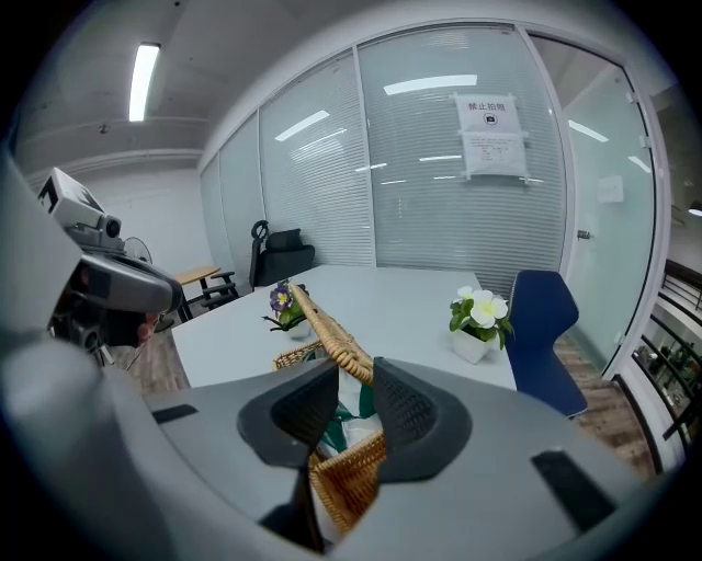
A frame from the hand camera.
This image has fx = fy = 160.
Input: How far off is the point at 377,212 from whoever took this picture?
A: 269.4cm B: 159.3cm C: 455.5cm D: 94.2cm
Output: D: 94.2cm
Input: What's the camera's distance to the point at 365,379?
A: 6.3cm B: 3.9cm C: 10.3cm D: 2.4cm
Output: C: 10.3cm
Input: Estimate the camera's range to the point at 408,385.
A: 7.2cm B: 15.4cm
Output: A: 7.2cm
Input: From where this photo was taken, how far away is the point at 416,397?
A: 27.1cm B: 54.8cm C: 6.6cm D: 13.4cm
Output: C: 6.6cm
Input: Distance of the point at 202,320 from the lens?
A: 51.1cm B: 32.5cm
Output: A: 51.1cm
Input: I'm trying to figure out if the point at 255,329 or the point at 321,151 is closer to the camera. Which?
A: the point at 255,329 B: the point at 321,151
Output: A: the point at 255,329
